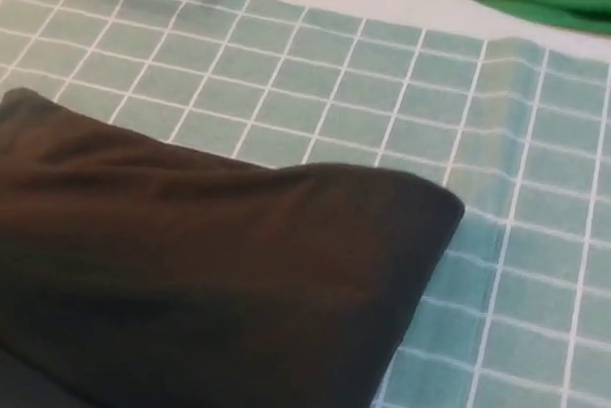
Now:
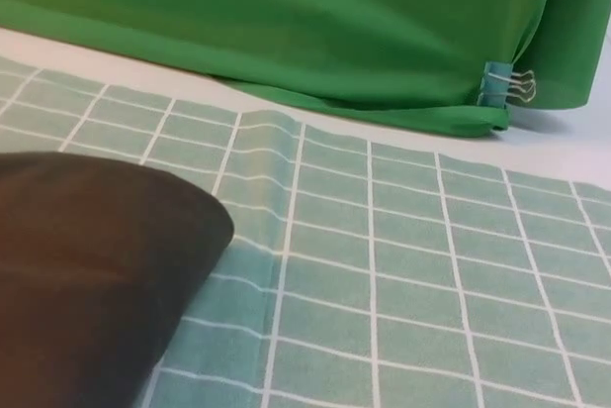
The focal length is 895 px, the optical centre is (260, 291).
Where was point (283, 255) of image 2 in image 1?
[507, 224]
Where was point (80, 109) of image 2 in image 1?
[341, 58]
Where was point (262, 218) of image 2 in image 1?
[493, 181]
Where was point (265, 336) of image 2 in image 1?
[482, 314]
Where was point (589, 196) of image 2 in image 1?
out of view
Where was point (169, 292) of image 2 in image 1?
[405, 292]
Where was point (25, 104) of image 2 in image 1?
[295, 58]
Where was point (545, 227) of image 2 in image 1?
out of view
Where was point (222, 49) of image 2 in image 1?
out of view
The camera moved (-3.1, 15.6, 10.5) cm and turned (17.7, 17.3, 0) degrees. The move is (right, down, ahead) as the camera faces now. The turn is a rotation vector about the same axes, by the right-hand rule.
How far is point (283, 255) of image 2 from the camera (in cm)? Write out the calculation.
In image 1: (507, 224)
Lens distortion: small
Corrected for the turn = (507, 224) rotated by (-17.7, -17.3, 0) degrees = (231, 504)
Shift in y = 504 - 255 = 249 px
Pixels from centre = 504 - 291 = 213 px
Depth = (focal length * move down - pixels from centre * move ahead) / shift = (895 * 15.6 - 213 * 10.5) / 249 = (13962 - 2236.5) / 249 = 11725.5 / 249 = 47.1 cm
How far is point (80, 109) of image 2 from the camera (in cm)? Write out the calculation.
In image 1: (341, 58)
Lens distortion: small
Corrected for the turn = (341, 58) rotated by (-17.7, -17.3, 0) degrees = (67, 340)
Shift in y = 340 - 109 = 231 px
Pixels from centre = 340 - 291 = 49 px
Depth = (focal length * move down - pixels from centre * move ahead) / shift = (895 * 15.6 - 49 * 10.5) / 231 = (13962 - 514.5) / 231 = 13447.5 / 231 = 58.2 cm
